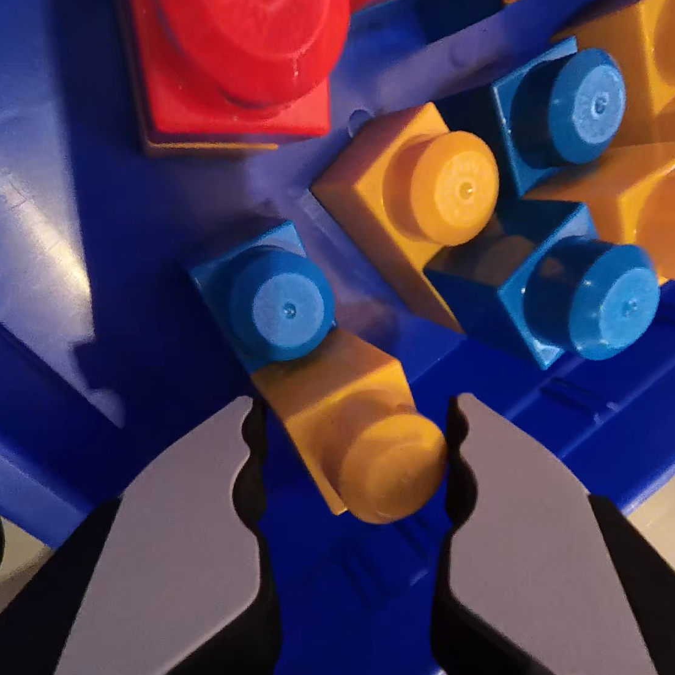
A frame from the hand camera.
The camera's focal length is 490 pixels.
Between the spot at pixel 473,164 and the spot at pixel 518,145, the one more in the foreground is the spot at pixel 473,164.
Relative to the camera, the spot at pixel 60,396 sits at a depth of 0.158 m.
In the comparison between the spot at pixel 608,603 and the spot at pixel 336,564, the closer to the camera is the spot at pixel 608,603.
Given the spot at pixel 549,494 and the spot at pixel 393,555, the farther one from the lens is the spot at pixel 393,555.
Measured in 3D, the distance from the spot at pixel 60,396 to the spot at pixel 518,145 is 0.159 m.
